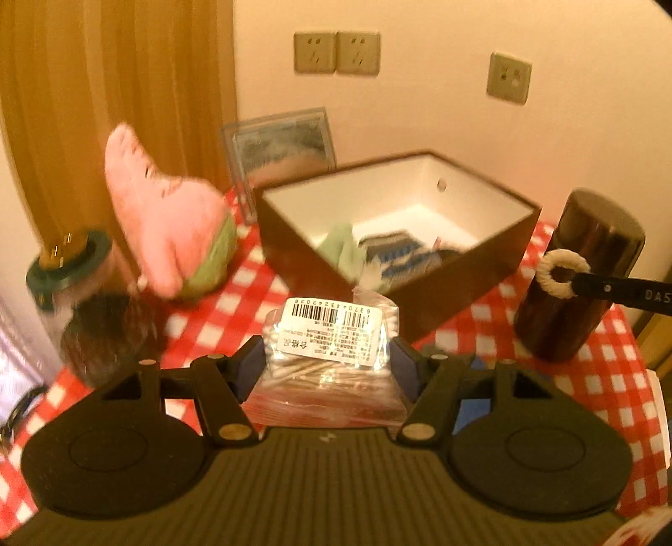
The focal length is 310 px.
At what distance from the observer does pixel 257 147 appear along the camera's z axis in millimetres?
503

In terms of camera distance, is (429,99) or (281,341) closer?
(281,341)

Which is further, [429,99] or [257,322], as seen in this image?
[429,99]

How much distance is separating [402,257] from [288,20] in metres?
0.51

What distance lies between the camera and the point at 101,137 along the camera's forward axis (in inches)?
11.90

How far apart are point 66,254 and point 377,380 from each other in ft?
0.92

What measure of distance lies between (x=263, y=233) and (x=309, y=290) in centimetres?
12.8

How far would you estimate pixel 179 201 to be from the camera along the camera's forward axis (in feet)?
1.12

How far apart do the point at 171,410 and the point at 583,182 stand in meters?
0.83

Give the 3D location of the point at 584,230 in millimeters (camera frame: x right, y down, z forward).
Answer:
(249, -35, 229)

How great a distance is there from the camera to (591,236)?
0.728 feet

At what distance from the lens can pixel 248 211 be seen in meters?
0.53

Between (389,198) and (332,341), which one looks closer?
(332,341)

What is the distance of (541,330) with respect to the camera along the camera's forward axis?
1.001ft

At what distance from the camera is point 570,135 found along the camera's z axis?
1.510 ft

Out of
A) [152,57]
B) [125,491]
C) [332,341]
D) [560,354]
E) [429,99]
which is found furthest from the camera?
[429,99]

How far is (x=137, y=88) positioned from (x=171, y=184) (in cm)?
17.0

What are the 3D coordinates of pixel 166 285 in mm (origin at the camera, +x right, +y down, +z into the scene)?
(-176, 21, 311)

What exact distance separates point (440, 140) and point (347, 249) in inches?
13.30

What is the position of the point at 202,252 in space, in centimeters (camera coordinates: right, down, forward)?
(-15.1, -1.7, 35.4)

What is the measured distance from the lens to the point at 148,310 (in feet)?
1.05

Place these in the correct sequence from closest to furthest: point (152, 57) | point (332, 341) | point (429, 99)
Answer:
point (332, 341) → point (152, 57) → point (429, 99)

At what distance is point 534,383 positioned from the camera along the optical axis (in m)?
0.07
